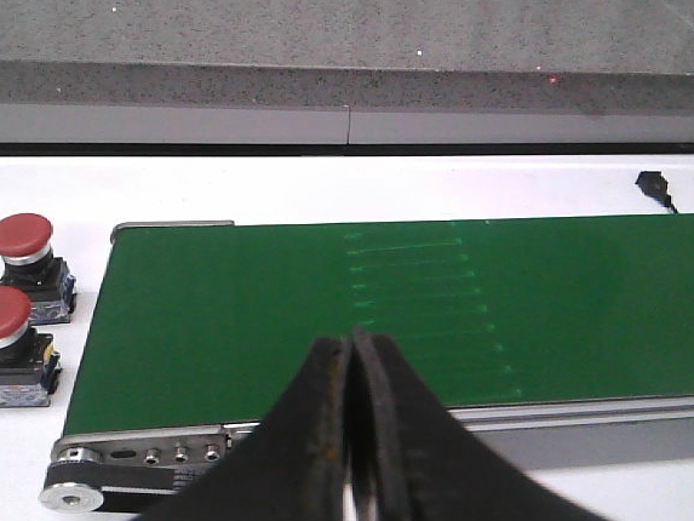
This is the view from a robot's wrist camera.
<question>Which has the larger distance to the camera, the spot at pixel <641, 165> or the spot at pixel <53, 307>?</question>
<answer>The spot at pixel <641, 165></answer>
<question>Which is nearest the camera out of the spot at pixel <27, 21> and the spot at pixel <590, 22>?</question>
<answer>The spot at pixel <27, 21></answer>
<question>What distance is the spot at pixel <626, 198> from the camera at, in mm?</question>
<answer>~568 millimetres</answer>
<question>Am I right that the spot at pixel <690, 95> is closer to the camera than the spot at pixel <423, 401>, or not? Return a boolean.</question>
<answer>False</answer>
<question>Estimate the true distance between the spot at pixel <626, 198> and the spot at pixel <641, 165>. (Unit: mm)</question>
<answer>~66 millimetres</answer>
